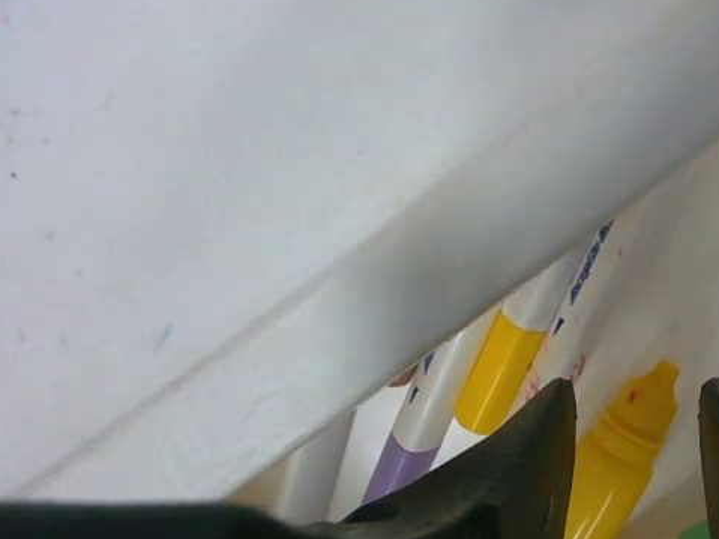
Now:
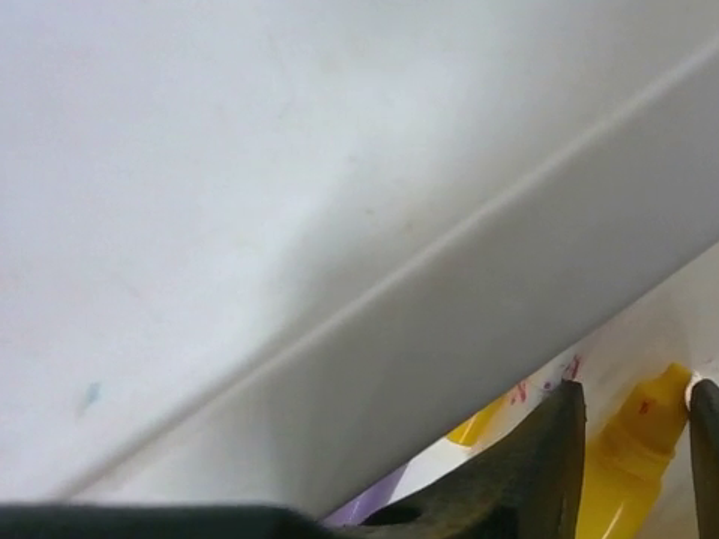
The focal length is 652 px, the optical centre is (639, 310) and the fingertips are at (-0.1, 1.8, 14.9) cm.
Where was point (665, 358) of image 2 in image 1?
[655, 354]
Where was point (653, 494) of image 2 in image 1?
[644, 480]
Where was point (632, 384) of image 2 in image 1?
[624, 378]
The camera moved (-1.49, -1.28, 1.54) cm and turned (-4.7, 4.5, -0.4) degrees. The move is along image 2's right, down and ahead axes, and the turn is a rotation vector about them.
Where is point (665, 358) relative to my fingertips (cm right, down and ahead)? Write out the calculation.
In image 1: (655, 354)
Lens distortion: small
Without the rotation = (655, 354) rotated by (4.7, -4.5, 0.4) degrees = (604, 300)
Shift in x = 604 - 665 = -61 px
Pixels from centre = 604 - 639 = -35 px
Depth = (focal length * move right - pixels from centre * move ahead) / shift = (652 * (-1.49) - (-35) * 1.54) / (-61) = (-971.48 - (-53.9)) / (-61) = -917.58 / (-61) = 15.0 cm
Right of the camera = (x - centre x) * depth / focal length = (665 - 639) * 15.0 / 652 = 0.6 cm
Down from the camera = (y - centre y) * depth / focal length = (358 - 310) * 15.0 / 652 = 1.1 cm
Offset = (right, down, depth) - fingertips = (0.6, 1.1, 15.0) - (-0.1, 1.8, 14.9) = (0.7, -0.7, 0.1) cm
Between the fingers? maybe
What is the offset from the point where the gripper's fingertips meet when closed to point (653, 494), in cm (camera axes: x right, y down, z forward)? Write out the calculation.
In image 1: (644, 480)
Lens distortion: small
Without the rotation = (644, 480) rotated by (4.7, -4.5, 0.4) degrees = (592, 424)
Shift in y = 424 - 494 = -70 px
Pixels from centre = 424 - 310 = 114 px
Depth = (focal length * move down - pixels from centre * move ahead) / shift = (652 * (-1.28) - 114 * 1.54) / (-70) = (-834.56 - 175.56) / (-70) = -1010.12 / (-70) = 14.4 cm
Right of the camera = (x - centre x) * depth / focal length = (653 - 639) * 14.4 / 652 = 0.3 cm
Down from the camera = (y - centre y) * depth / focal length = (494 - 310) * 14.4 / 652 = 4.1 cm
Offset = (right, down, depth) - fingertips = (0.3, 4.1, 14.4) - (-0.1, 1.8, 14.9) = (0.4, 2.3, -0.5) cm
Between the fingers? maybe
